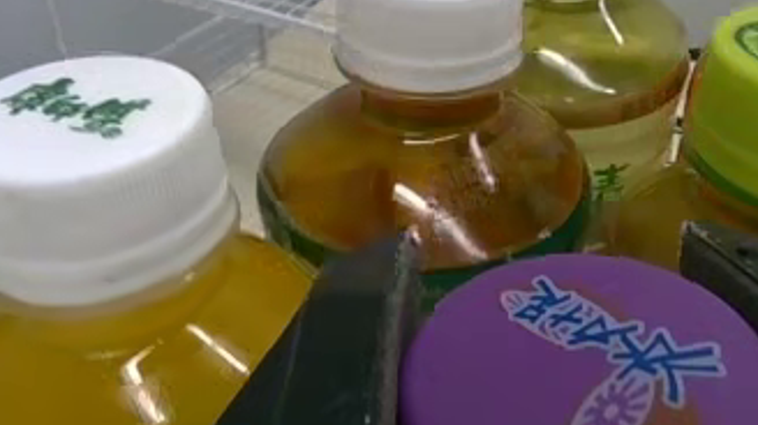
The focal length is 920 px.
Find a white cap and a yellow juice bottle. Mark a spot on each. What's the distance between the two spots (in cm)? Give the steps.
White cap: pixel (84, 165), depth: about 10.0 cm
Yellow juice bottle: pixel (428, 151), depth: about 15.3 cm
Offset across the image: about 3.5 cm
Depth offset = 15.3 - 10.0 = 5.3 cm
Straight-line distance = sqrt(offset across the image^2 + depth offset^2) = sqrt(3.5^2 + 5.3^2) = 6.4 cm
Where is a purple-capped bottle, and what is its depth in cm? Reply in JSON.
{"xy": [592, 405], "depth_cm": 6.8}
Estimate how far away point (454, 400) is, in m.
0.070
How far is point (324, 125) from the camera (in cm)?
15.9
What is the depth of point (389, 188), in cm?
15.2
